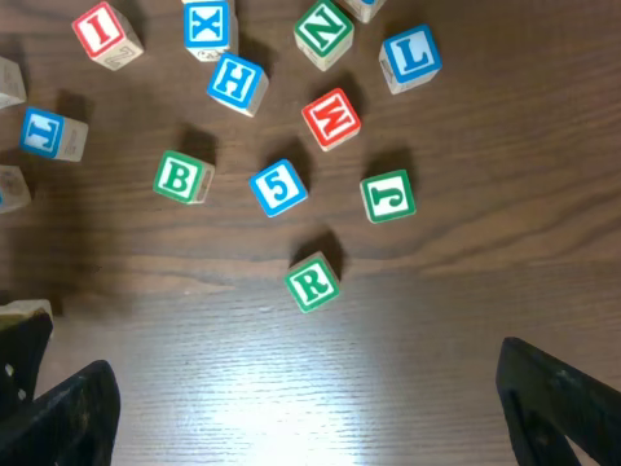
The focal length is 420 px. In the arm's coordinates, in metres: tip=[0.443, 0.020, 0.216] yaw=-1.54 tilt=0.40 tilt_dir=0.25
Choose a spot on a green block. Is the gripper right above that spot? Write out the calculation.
Green block: at (313, 285)
Where the gripper would land: (320, 271)
Offset right in the image: about -0.004 m
Offset up in the image: about -0.010 m
Image right, in the arm's axes = (cos(yaw), sin(yaw)) = (cos(-1.54), sin(-1.54)) = (0.031, -1.000)
Image up, in the arm's axes = (-sin(yaw), cos(yaw)) = (1.000, 0.031)
Move = offset right * image right + offset up * image up = -0.004 * (0.031, -1.000) + (-0.010) * (1.000, 0.031) = (-0.010, 0.004) m
Target = tip + move = (0.443, 0.020) + (-0.010, 0.004) = (0.433, 0.024) m
Length of the move = sqrt((-0.010)^2 + 0.004^2) = 0.011 m
Lined up (within 0.02 m)? 0.011 < 0.02, so yes
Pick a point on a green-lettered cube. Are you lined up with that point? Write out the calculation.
Green-lettered cube: at (184, 174)
Where the gripper would land: (320, 271)
Offset right in the image: about -0.094 m
Offset up in the image: about 0.066 m
Image right, in the arm's axes = (cos(yaw), sin(yaw)) = (cos(-1.54), sin(-1.54)) = (0.031, -1.000)
Image up, in the arm's axes = (-sin(yaw), cos(yaw)) = (1.000, 0.031)
Move = offset right * image right + offset up * image up = -0.094 * (0.031, -1.000) + 0.066 * (1.000, 0.031) = (0.063, 0.096) m
Target = tip + move = (0.443, 0.020) + (0.063, 0.096) = (0.506, 0.116) m
Length of the move = sqrt(0.063^2 + 0.096^2) = 0.115 m
Lined up (within 0.02 m)? 0.115 >= 0.02, so no
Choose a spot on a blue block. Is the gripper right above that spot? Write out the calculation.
Blue block: at (278, 188)
Where the gripper would land: (320, 271)
Offset right in the image: about -0.028 m
Offset up in the image: about 0.056 m
Image right, in the arm's axes = (cos(yaw), sin(yaw)) = (cos(-1.54), sin(-1.54)) = (0.031, -1.000)
Image up, in the arm's axes = (-sin(yaw), cos(yaw)) = (1.000, 0.031)
Move = offset right * image right + offset up * image up = -0.028 * (0.031, -1.000) + 0.056 * (1.000, 0.031) = (0.055, 0.030) m
Target = tip + move = (0.443, 0.020) + (0.055, 0.030) = (0.498, 0.050) m
Length of the move = sqrt(0.055^2 + 0.030^2) = 0.063 m
Lined up (within 0.02 m)? 0.063 >= 0.02, so no
